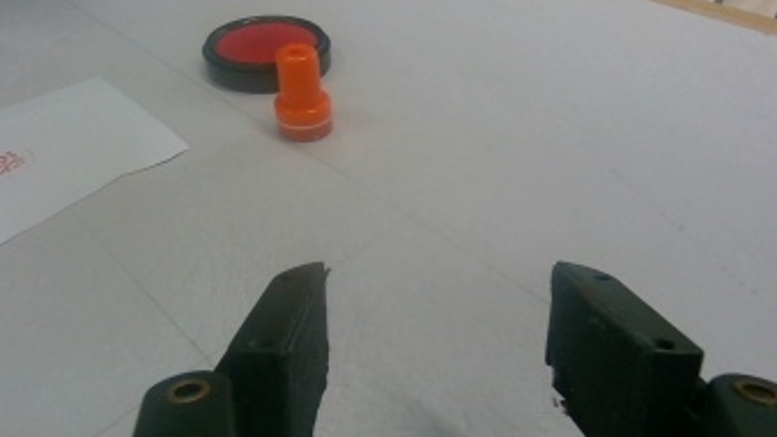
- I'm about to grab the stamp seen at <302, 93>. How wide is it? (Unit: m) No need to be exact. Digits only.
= 0.02
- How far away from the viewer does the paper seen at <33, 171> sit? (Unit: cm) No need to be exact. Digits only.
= 21
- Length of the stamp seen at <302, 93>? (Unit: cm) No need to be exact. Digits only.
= 4
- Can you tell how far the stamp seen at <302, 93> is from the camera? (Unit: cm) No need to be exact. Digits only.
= 22
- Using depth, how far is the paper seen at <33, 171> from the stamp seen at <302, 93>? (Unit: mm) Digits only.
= 121
